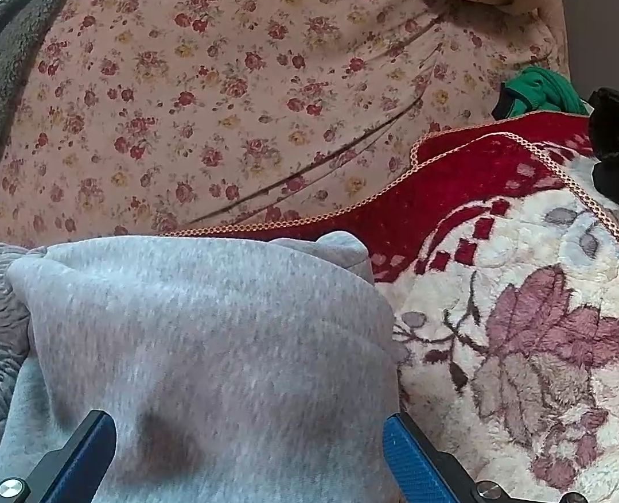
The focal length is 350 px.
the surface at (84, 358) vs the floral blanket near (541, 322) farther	the floral blanket near (541, 322)
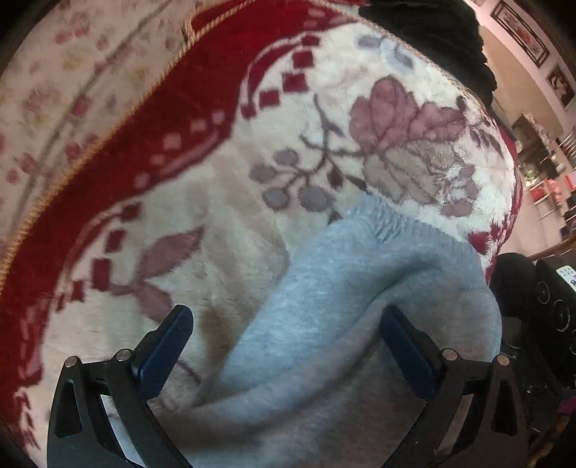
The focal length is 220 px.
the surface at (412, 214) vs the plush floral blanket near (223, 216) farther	the surface at (412, 214)
